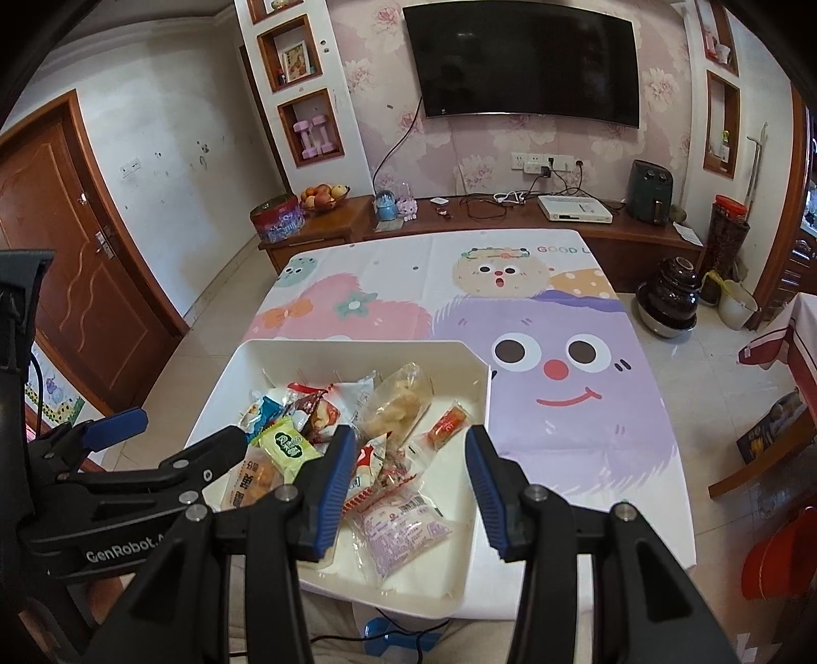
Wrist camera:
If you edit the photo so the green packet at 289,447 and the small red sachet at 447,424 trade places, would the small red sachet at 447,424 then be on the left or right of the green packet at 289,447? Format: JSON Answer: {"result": "left"}
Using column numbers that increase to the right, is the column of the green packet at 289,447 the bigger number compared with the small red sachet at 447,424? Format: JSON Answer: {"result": "no"}
